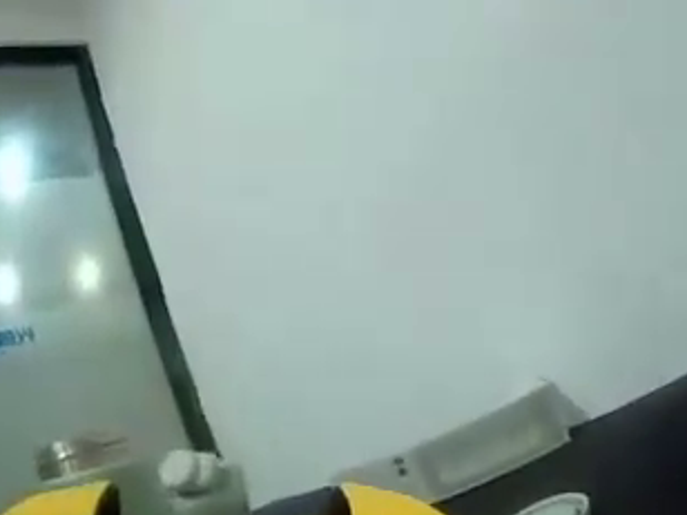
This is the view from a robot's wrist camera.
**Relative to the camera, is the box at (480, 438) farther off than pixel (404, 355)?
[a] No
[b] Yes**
[a]

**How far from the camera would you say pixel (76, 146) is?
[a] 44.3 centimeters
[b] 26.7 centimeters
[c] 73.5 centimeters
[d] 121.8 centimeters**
[d]

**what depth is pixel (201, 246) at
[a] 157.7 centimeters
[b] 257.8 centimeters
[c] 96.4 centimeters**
[c]

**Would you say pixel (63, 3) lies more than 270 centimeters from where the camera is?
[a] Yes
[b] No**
[b]

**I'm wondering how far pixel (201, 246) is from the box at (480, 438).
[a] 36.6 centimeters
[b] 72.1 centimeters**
[b]

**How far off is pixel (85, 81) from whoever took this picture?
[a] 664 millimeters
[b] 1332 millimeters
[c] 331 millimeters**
[b]

